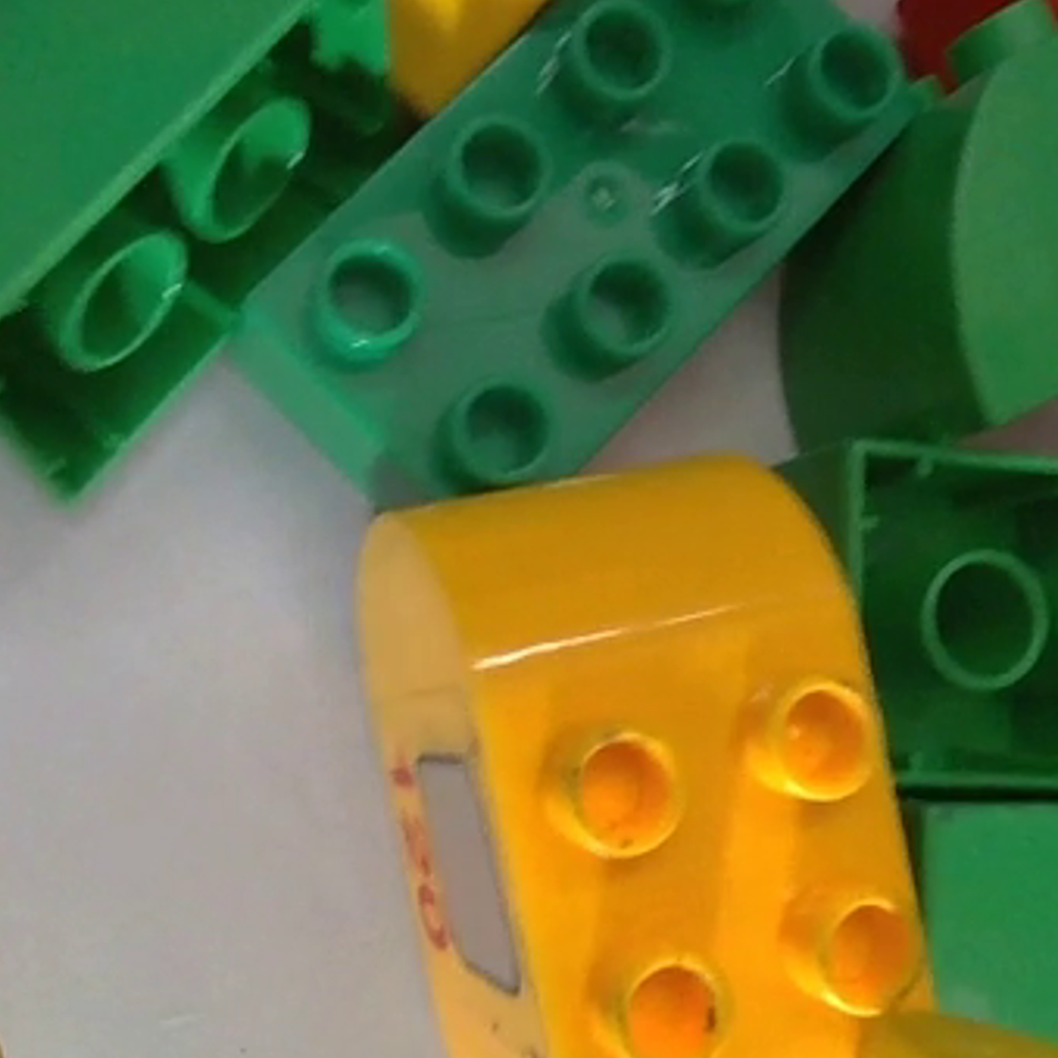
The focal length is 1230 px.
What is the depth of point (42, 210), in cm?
8.8
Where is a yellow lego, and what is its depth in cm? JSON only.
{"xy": [619, 688], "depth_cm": 8.9}
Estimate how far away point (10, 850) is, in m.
0.117
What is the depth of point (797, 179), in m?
0.112
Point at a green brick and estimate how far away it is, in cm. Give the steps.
Location: (1043, 232)
Edge pixels: (918, 121), (1048, 397)
Span in the image = √((1048 - 918)² + (397 - 121)²) = 305 px
True span ≈ 2.8 cm
Distance from the camera = focal length · true span / span in the image = 1230 · 2.8 / 305 = 11.3 cm
